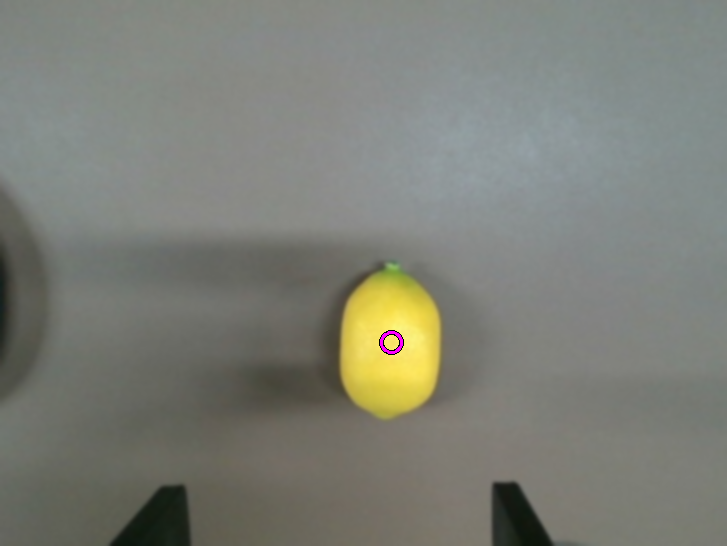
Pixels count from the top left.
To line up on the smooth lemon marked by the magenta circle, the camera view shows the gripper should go up.
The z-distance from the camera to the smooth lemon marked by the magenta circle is 28.9 centimeters.
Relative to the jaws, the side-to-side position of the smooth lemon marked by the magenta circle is 2.1 centimeters to the right.
